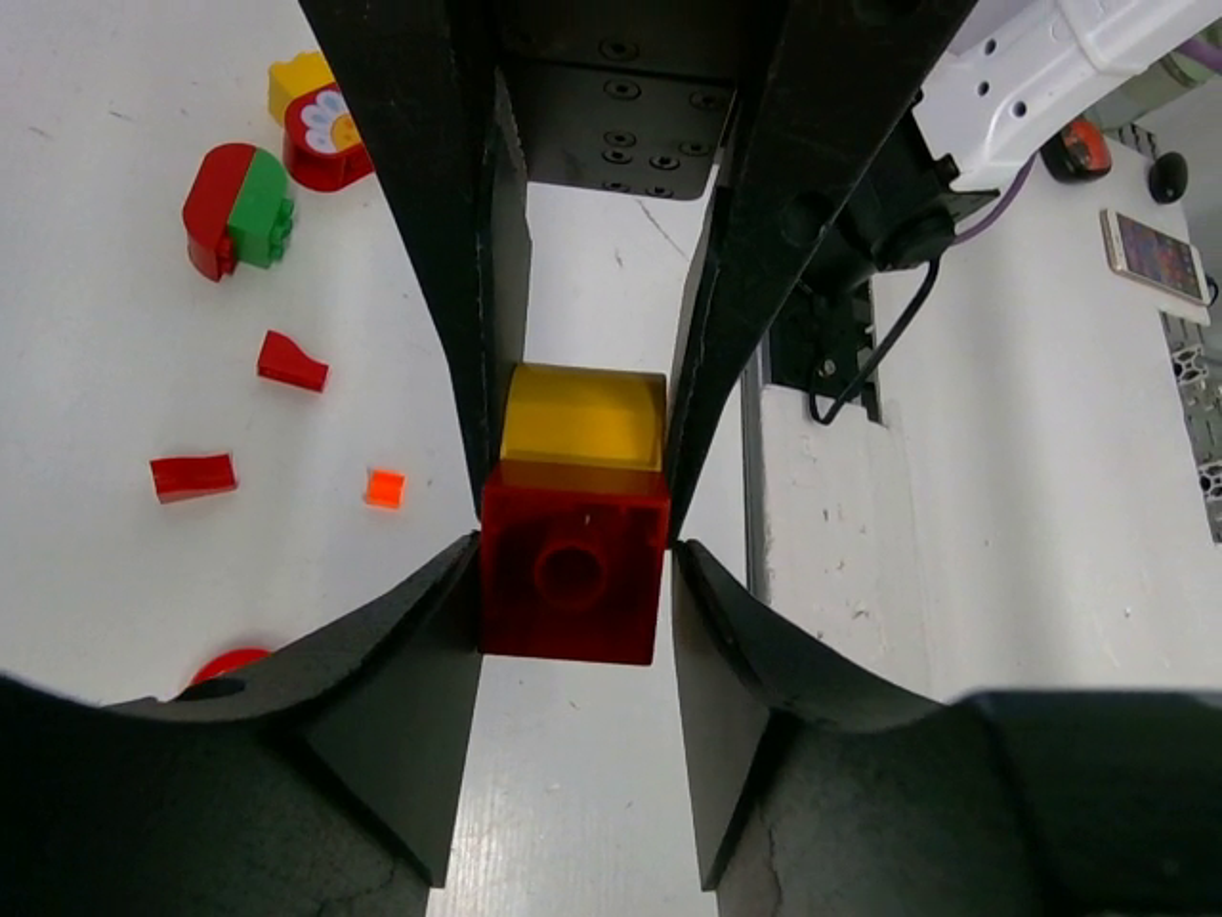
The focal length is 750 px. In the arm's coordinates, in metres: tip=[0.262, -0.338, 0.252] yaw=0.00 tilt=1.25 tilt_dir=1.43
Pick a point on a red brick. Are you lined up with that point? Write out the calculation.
Red brick: at (573, 570)
Where the gripper would land if lowered straight down: (578, 552)
Error right in the image ~ -0.006 m
Error up in the image ~ -0.007 m
Image right, in the arm's axes = (cos(yaw), sin(yaw)) = (cos(0.00), sin(0.00)) = (1.000, 0.000)
Image up, in the arm's axes = (-sin(yaw), cos(yaw)) = (0.000, 1.000)
Move = error right * image right + error up * image up = -0.006 * (1.000, 0.000) + (-0.007) * (0.000, 1.000) = (-0.006, -0.007) m
Goal = tip + move = (0.262, -0.338) + (-0.006, -0.007) = (0.256, -0.345) m
Length of the move = sqrt((-0.006)**2 + (-0.007)**2) = 0.009 m
Lined up (within 0.02 m)? 0.009 < 0.02, so yes
